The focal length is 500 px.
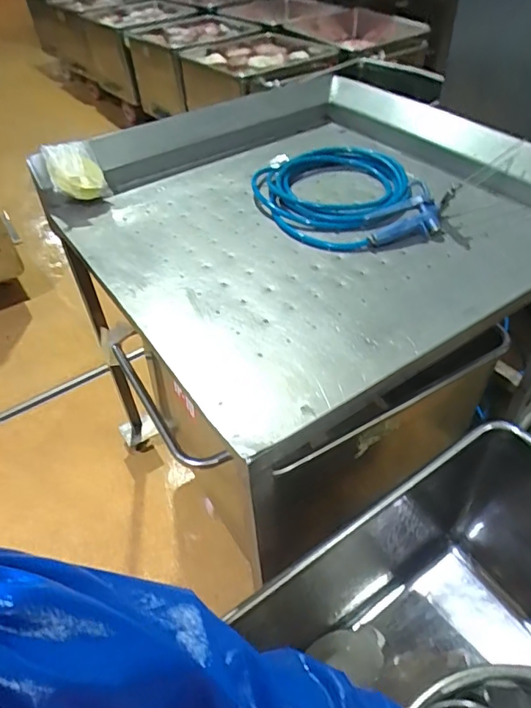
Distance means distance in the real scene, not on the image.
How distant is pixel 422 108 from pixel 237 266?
0.837 meters

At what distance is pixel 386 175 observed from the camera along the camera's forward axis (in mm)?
1107

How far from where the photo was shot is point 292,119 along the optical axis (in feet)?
4.159

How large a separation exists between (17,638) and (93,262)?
830mm

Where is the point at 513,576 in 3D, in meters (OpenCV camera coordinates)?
(0.691, 0.621, 1.391)

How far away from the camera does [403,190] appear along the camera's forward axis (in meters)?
1.044

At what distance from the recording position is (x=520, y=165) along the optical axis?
1.003m

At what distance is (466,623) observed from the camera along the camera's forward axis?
3.787 ft

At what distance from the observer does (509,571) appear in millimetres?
1396

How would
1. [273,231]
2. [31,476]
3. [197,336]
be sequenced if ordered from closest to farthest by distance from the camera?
[197,336], [273,231], [31,476]

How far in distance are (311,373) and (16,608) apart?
0.535 m

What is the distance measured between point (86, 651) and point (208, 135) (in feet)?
3.772

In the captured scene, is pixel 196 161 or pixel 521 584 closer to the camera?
pixel 196 161

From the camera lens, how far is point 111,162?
1.095 m

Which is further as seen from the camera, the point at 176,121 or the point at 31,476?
the point at 31,476

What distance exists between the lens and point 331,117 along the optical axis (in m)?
1.344

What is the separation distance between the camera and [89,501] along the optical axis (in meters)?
1.612

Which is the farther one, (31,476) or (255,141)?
(31,476)

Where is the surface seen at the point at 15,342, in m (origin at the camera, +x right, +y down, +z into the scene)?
(-1.087, -0.049, 2.170)

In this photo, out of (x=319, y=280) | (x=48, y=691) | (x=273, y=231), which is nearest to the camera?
(x=48, y=691)

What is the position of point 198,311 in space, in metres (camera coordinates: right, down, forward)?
(-0.112, -0.071, 0.828)

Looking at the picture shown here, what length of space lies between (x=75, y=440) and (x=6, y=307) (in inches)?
31.79

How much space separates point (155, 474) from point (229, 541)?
1.162 feet
